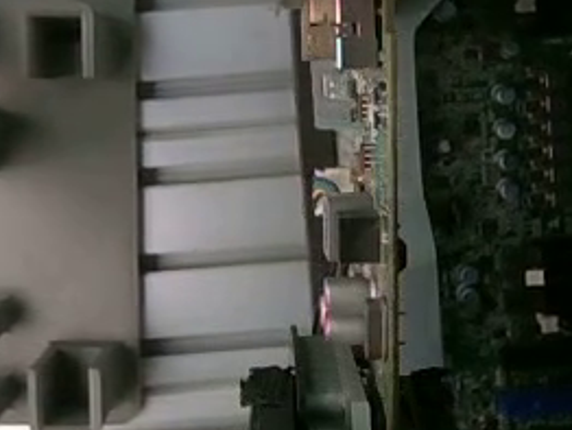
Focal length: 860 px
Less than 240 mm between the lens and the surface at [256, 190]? no
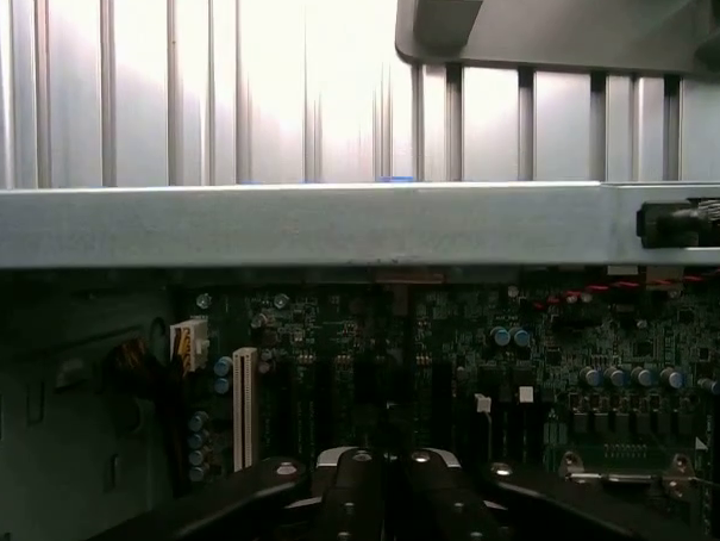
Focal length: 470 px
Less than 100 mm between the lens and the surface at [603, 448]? no
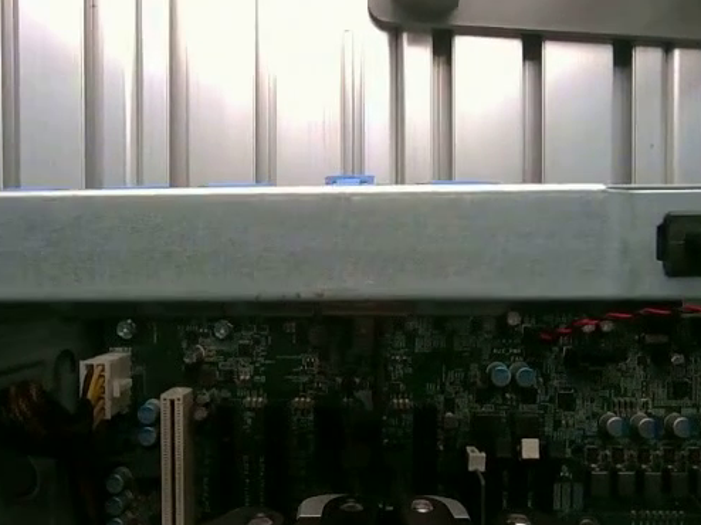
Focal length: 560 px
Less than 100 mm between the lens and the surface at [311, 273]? yes
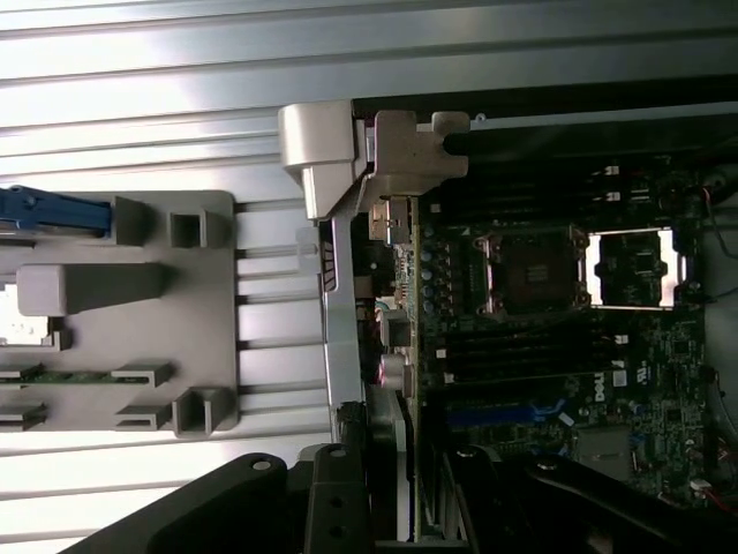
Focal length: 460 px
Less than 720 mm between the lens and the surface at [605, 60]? yes
